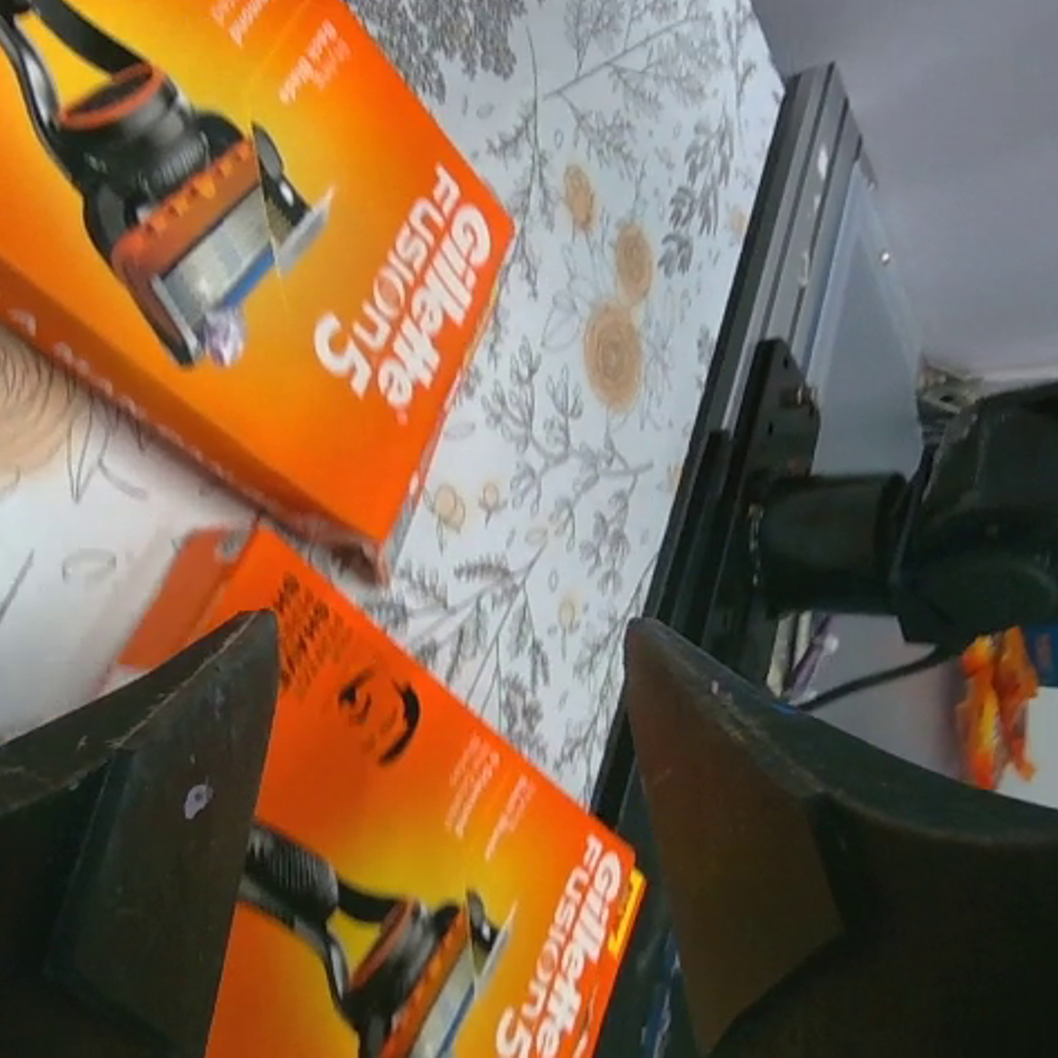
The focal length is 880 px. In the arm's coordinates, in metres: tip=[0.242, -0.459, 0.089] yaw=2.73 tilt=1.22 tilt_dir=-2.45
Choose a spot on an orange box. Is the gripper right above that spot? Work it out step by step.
Orange box: at (189, 184)
Where the gripper would land: (286, 633)
Gap right in the image ≈ -0.028 m
Gap up in the image ≈ 0.084 m
Image right, in the arm's axes = (cos(yaw), sin(yaw)) = (cos(2.73), sin(2.73)) = (-0.916, 0.400)
Image up, in the arm's axes = (-sin(yaw), cos(yaw)) = (-0.400, -0.916)
Move = gap right · image right + gap up · image up = -0.028 · (-0.916, 0.400) + 0.084 · (-0.400, -0.916) = (-0.008, -0.088) m
Target = tip + move = (0.242, -0.459) + (-0.008, -0.088) = (0.234, -0.547) m
Length of the move = √((-0.008)² + (-0.088)²) = 0.088 m
Lined up (within 0.02 m)? 0.088 ≥ 0.02, so no
